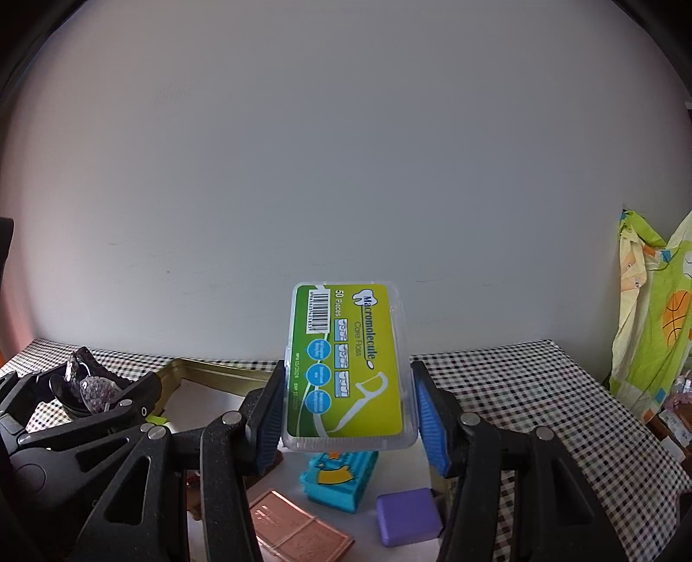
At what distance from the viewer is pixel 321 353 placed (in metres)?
0.103

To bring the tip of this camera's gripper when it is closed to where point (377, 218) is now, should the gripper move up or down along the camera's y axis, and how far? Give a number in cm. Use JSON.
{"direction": "up", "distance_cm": 12.6}

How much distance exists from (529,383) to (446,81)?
0.413m

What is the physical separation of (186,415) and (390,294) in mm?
250

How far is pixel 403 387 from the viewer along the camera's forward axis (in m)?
0.098

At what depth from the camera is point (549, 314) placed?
1.287 feet

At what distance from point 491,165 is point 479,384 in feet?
0.945

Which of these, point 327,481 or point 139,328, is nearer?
point 327,481

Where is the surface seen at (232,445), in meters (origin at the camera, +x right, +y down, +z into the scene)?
(-0.033, 0.042, 0.062)

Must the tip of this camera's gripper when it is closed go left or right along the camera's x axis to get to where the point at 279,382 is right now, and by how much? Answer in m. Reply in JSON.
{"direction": "left", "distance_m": 0.027}

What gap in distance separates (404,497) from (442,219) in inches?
11.68

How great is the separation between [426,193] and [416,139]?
68mm

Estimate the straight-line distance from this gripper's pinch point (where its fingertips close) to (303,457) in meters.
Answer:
0.132

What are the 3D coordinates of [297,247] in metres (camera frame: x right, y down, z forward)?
(-0.060, -0.056, 0.301)

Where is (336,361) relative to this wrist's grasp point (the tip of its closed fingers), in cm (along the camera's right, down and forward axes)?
(-0.6, -1.1, -2.7)

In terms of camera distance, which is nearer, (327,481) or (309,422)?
(309,422)

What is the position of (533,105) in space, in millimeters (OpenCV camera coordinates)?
(275, -284, 249)

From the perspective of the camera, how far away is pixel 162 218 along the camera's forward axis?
263 mm

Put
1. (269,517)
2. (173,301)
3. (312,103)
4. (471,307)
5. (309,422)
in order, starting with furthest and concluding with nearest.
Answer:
(471,307) → (173,301) → (312,103) → (269,517) → (309,422)

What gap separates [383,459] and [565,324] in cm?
47.2

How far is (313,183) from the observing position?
0.277 meters

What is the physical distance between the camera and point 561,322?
40.7 centimetres

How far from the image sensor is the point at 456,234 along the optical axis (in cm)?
31.8

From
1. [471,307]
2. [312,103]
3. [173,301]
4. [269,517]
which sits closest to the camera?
[269,517]

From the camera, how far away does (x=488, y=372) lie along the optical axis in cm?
32.8

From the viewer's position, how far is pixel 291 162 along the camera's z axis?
0.872 ft
